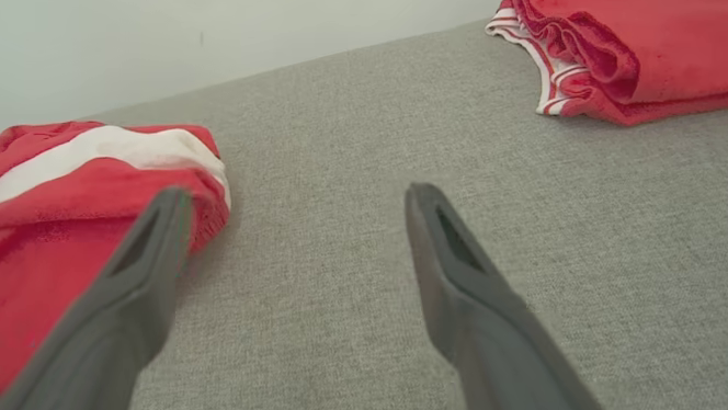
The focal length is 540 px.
Okay, the point at (245, 340) versus the point at (366, 151): which one's closer to the camera?
=> The point at (245, 340).
Okay, the point at (463, 189) versus the point at (685, 325): which one's closer to the camera?
=> The point at (685, 325).
Okay, the point at (646, 80) versus the point at (204, 368): which one's closer to the camera?
=> The point at (204, 368).
Depth estimate for the point at (706, 40), please. [cm]
=> 27.9 centimeters.
How far is the point at (204, 368) from the point at (245, 340) in cm?
=> 1.9 centimeters.
